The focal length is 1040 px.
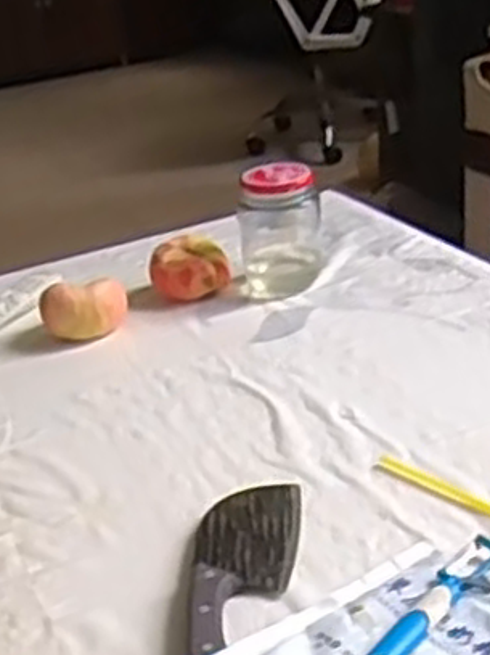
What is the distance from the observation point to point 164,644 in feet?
2.301

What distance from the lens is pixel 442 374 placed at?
40.71 inches

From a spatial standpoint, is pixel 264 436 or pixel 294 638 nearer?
pixel 294 638

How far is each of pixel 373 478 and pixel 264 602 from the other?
180 millimetres

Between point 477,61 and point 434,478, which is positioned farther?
point 477,61

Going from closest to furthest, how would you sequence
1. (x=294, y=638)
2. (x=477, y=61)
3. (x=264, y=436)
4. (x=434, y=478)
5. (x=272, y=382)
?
(x=294, y=638) → (x=434, y=478) → (x=264, y=436) → (x=272, y=382) → (x=477, y=61)

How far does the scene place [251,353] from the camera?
111.8 cm

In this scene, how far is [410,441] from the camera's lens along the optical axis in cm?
91.7

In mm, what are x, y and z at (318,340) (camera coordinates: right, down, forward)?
(79, 15, 1127)

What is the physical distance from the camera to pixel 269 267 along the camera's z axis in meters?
1.291

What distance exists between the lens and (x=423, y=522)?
31.59 inches

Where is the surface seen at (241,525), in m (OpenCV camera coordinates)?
(-0.002, 0.156, 0.811)

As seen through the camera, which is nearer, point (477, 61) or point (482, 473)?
point (482, 473)

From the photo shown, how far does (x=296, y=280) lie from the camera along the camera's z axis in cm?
127.2

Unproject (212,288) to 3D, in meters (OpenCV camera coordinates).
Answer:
(-0.038, -0.043, 1.251)

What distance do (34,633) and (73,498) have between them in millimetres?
180

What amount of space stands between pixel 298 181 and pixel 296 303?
137mm

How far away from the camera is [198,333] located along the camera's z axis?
3.854 ft

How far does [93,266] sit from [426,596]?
81.7 cm

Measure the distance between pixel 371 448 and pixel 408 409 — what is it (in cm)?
8.0

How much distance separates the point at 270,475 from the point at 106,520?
0.478 feet

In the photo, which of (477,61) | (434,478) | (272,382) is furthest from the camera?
(477,61)

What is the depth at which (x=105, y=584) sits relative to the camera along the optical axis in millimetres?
774
